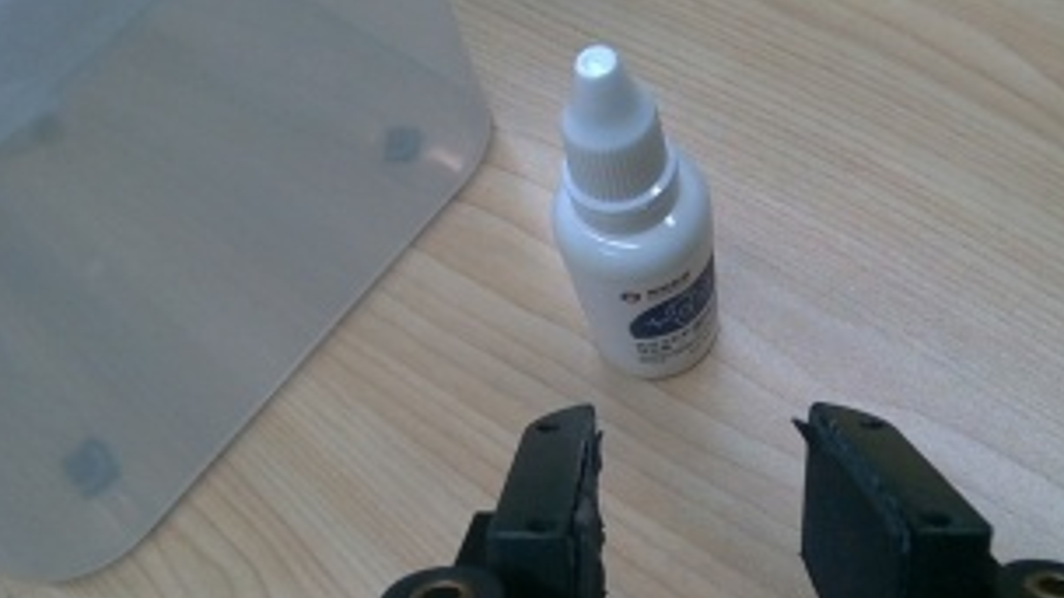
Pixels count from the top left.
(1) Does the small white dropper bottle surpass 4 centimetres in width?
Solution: no
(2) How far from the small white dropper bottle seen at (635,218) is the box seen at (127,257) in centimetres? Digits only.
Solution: 9.5
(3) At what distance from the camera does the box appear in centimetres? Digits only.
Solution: 14.0
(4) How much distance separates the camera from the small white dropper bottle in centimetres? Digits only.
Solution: 13.2
